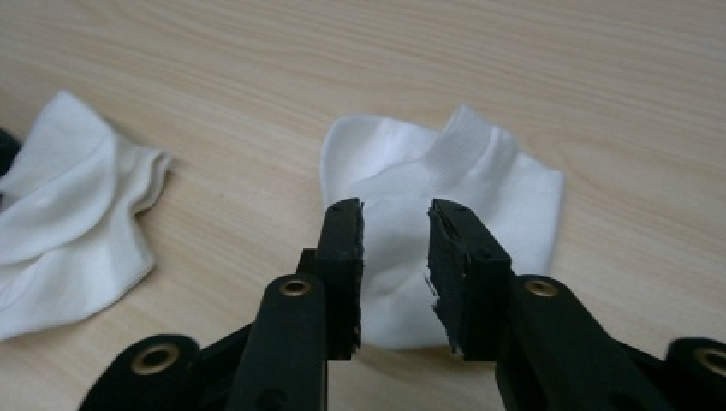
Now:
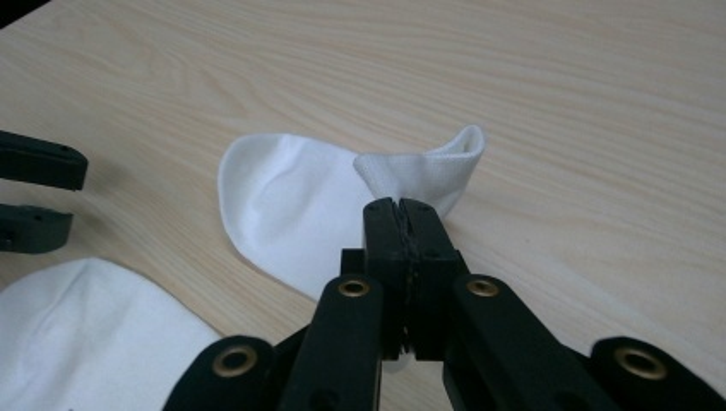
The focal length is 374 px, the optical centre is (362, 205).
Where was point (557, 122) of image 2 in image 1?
[394, 18]
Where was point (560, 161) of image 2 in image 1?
[392, 45]
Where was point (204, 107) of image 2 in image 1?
[65, 19]
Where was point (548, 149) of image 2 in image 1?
[384, 37]
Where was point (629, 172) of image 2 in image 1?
[447, 50]
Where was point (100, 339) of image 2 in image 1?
out of view
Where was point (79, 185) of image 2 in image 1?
out of view
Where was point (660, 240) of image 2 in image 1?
[463, 95]
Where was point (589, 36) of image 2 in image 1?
out of view
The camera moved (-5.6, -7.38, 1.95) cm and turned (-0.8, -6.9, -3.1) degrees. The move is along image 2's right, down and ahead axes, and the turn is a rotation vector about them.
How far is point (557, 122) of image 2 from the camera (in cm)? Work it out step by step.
In image 1: (394, 18)
Lens distortion: small
Corrected for the turn = (394, 18) rotated by (0.8, 6.9, 3.1) degrees = (451, 11)
Parallax in y = 11 - 122 = -111 px
Pixels from centre = 11 - 205 = -194 px
Depth = (focal length * move down - pixels from centre * move ahead) / parallax = (374 * (-7.38) - (-194) * 1.95) / (-111) = (-2760.12 - (-378.3)) / (-111) = -2381.82 / (-111) = 21.5 cm
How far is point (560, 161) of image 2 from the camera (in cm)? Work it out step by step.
In image 1: (392, 45)
Lens distortion: small
Corrected for the turn = (392, 45) rotated by (0.8, 6.9, 3.1) degrees = (447, 39)
Parallax in y = 39 - 161 = -122 px
Pixels from centre = 39 - 205 = -166 px
Depth = (focal length * move down - pixels from centre * move ahead) / parallax = (374 * (-7.38) - (-166) * 1.95) / (-122) = (-2760.12 - (-323.7)) / (-122) = -2436.42 / (-122) = 20.0 cm
